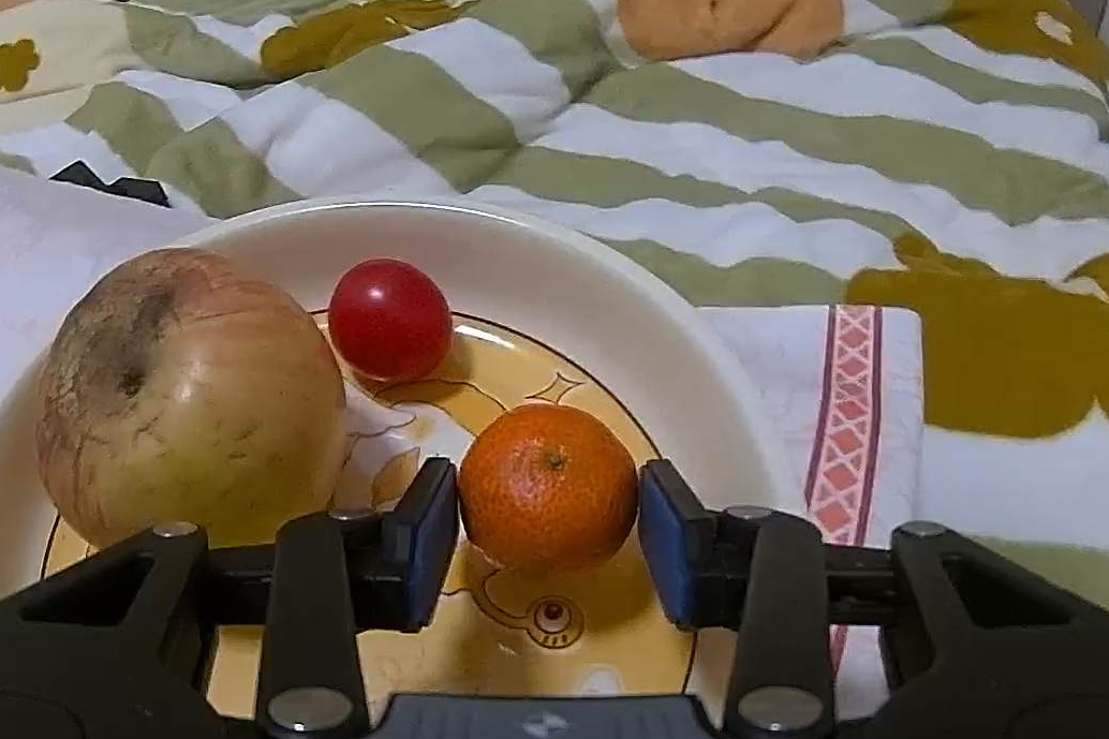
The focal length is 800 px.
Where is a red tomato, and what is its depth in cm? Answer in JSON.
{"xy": [389, 318], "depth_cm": 20.1}
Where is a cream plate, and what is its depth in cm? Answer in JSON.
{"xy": [639, 315], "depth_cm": 19.9}
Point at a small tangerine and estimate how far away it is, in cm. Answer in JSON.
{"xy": [548, 487], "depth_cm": 13.0}
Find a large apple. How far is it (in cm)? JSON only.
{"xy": [189, 396], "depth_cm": 14.0}
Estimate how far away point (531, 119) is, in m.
0.62
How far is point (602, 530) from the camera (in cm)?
13.1
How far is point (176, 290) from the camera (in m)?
0.15
